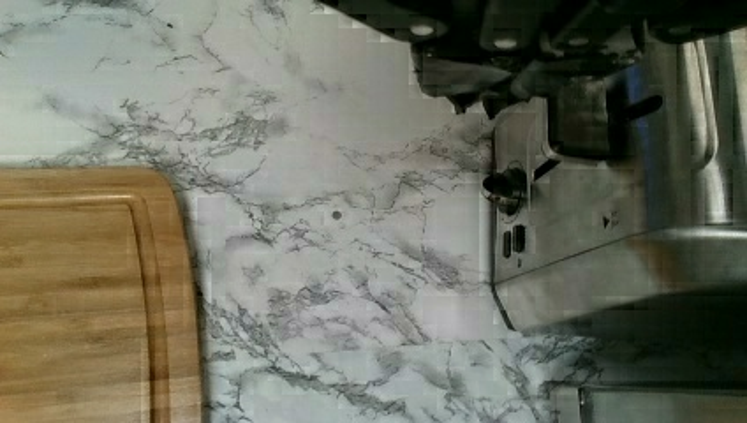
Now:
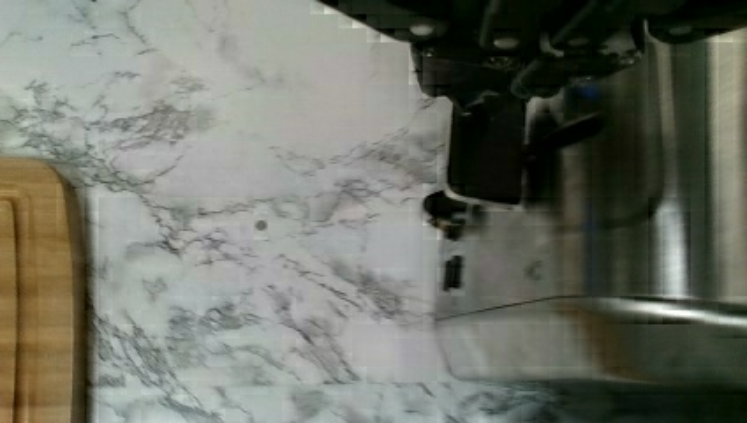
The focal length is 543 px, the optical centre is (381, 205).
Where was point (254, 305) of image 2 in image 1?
[338, 283]
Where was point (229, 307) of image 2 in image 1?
[318, 286]
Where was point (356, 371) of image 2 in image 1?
[427, 333]
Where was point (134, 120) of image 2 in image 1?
[220, 130]
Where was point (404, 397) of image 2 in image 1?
[468, 353]
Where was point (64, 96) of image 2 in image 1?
[155, 111]
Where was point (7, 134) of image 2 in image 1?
[110, 148]
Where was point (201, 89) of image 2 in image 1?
[274, 100]
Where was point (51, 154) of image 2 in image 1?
[150, 163]
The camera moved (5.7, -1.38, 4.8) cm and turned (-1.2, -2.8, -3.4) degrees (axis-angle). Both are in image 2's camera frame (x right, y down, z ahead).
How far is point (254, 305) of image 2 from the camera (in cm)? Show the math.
In image 1: (338, 283)
Lens distortion: small
With the camera's turn undone = (338, 283) rotated by (1.2, 2.8, 3.4) degrees = (361, 269)
Parallax in x = 361 - 254 = 107 px
Pixels from centre = 361 - 381 = -20 px
Depth = (focal length * move right - pixels from centre * move ahead) / parallax = (543 * 5.7 - (-20) * 4.8) / 107 = (3095.1 - (-96)) / 107 = 3191.1 / 107 = 29.8 cm
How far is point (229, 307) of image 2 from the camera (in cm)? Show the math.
In image 1: (318, 286)
Lens distortion: small
With the camera's turn undone = (318, 286) rotated by (1.2, 2.8, 3.4) degrees = (341, 271)
Parallax in x = 341 - 229 = 112 px
Pixels from centre = 341 - 381 = -40 px
Depth = (focal length * move right - pixels from centre * move ahead) / parallax = (543 * 5.7 - (-40) * 4.8) / 112 = (3095.1 - (-192)) / 112 = 3287.1 / 112 = 29.3 cm
